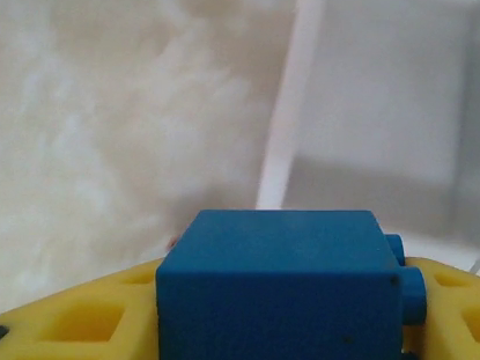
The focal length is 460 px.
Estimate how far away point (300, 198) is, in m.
0.252
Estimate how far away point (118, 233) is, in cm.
24.0
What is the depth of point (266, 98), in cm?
26.2
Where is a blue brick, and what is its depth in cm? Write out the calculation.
Pixel: (282, 300)
Opposite edges: (157, 300), (423, 300)
Size in pixels = 423 − 157 = 266 px
Real size ≈ 4.3 cm
Distance from the camera = focal length × real size ÷ size in pixels = 460 × 4.3 ÷ 266 = 7.4 cm
